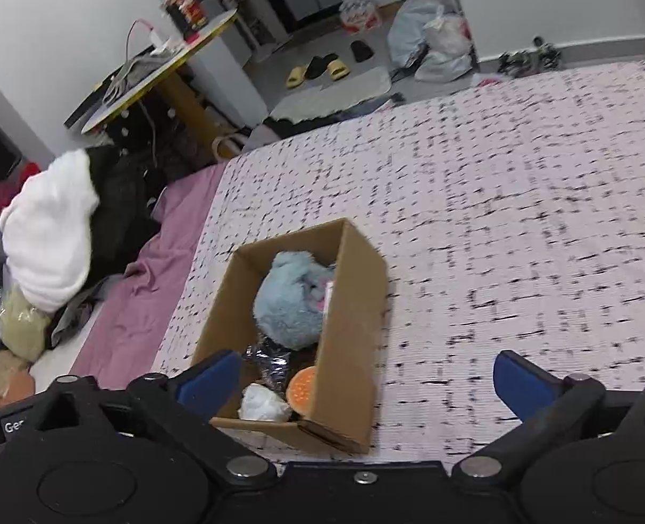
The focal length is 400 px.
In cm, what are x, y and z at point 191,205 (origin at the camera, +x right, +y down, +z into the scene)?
(-27.6, -11.5, 79.4)

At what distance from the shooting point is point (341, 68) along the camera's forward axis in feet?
6.19

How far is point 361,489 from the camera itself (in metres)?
0.05

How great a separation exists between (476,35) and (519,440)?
1.59 meters

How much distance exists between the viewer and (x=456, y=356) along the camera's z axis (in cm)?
32.9

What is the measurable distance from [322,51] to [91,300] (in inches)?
85.77

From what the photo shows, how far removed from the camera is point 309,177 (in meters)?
0.63

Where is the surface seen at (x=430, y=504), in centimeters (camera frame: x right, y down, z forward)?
(1.5, 3.5, 4.8)

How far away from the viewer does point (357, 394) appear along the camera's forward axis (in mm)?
299

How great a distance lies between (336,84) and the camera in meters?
1.88

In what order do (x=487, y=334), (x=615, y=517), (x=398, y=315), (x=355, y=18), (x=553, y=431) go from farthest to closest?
(x=355, y=18) → (x=398, y=315) → (x=487, y=334) → (x=553, y=431) → (x=615, y=517)

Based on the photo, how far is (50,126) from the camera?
4.372 ft

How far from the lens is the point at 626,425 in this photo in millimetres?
56

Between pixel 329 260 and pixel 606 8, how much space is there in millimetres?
1502

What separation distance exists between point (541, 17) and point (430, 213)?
49.98 inches

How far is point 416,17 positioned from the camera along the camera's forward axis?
1.42 metres

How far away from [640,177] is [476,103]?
28.8 centimetres

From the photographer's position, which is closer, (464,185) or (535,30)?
(464,185)

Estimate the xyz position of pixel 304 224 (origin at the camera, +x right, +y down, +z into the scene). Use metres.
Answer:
(-0.025, -0.053, 0.564)

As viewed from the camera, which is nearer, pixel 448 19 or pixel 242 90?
pixel 448 19

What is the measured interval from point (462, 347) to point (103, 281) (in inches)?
29.88

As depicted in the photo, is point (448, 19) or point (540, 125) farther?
point (448, 19)

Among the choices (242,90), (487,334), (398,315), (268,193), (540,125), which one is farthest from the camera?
(242,90)
